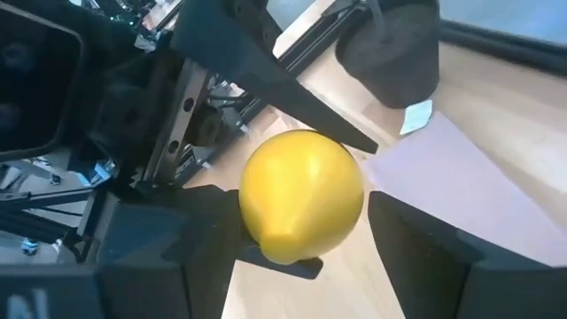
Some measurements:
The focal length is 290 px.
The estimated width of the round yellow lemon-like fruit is 42 millimeters.
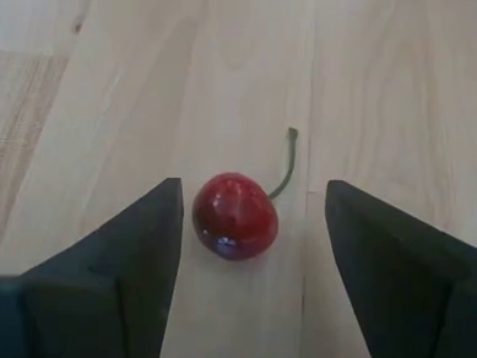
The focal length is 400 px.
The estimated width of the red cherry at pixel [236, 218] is 24 millimeters.
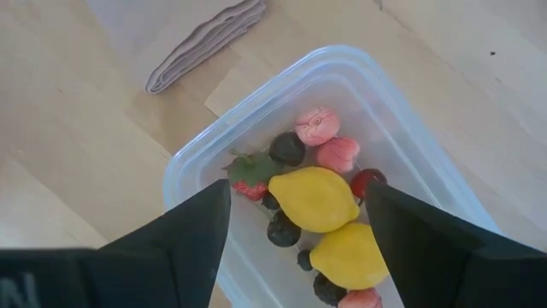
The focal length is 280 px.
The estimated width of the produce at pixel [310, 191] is 42 millimeters.
